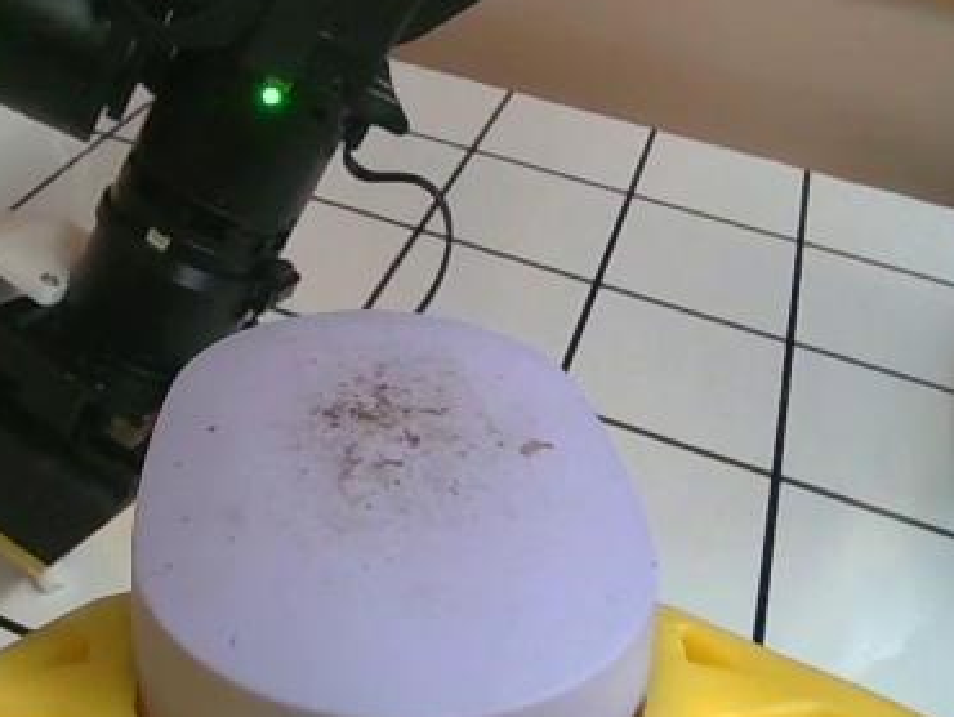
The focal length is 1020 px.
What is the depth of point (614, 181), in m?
0.622
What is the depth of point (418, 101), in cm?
68.3
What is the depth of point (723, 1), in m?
0.685
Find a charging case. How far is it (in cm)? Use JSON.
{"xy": [398, 573], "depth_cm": 6.9}
